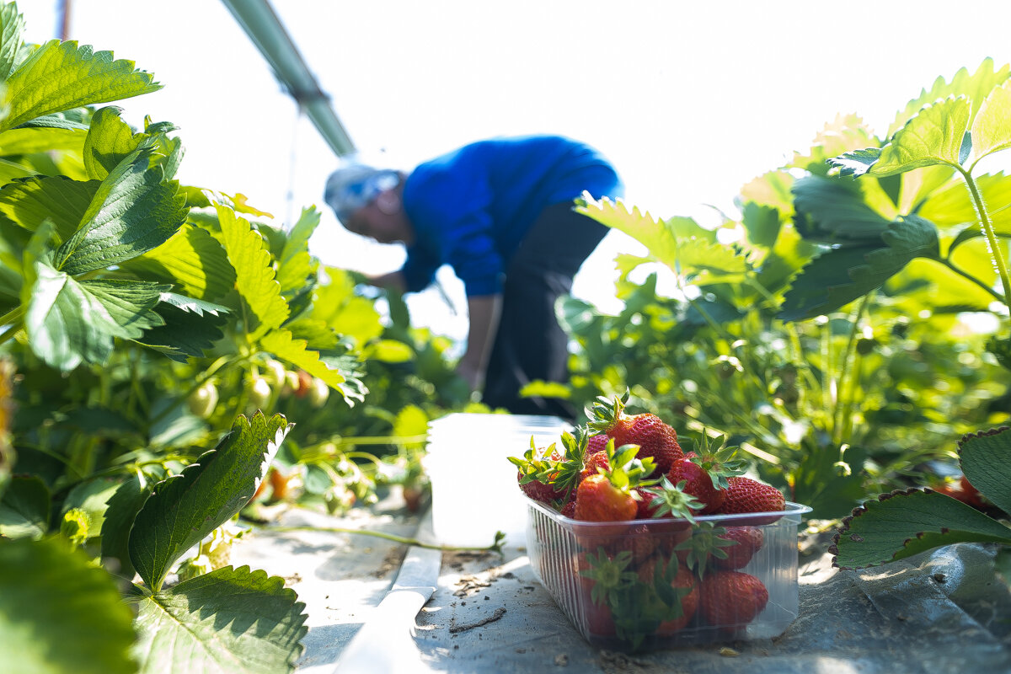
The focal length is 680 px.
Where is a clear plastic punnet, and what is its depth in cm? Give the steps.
Pixel: (669, 575)
Opposite edges: (534, 571), (797, 581)
Size in pixels = sqrt((797 - 534)**2 + (581 - 571)**2) = 263 px
Physical size ~ 15.6 cm
Distance from the camera = focal length * physical size / size in pixels = 680 * 15.6 / 263 = 40.3 cm
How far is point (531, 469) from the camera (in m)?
0.452
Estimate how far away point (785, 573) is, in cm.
43.2
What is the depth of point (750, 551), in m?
0.418
